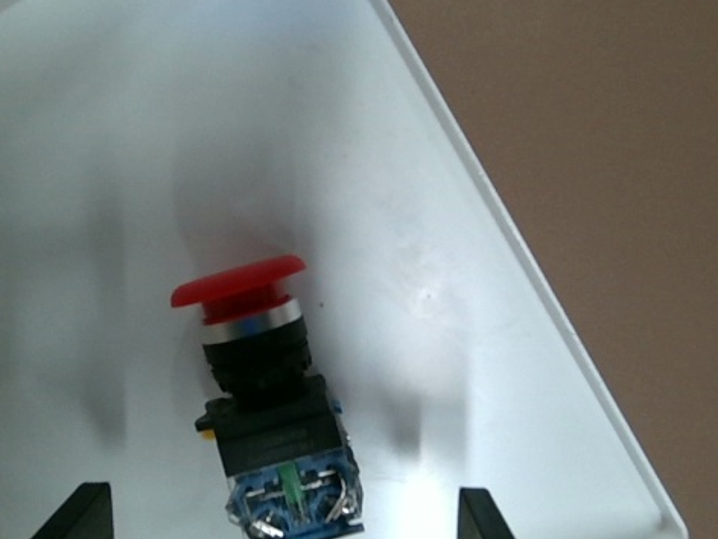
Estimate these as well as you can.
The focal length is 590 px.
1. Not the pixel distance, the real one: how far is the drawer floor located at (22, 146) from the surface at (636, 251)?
~12.0 inches.
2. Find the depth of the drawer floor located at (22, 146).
~7.1 inches.
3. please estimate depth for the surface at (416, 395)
~7.5 inches.
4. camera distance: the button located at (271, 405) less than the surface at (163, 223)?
Yes.
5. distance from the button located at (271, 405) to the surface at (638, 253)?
~10.1 inches.
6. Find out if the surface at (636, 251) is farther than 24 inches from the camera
No.
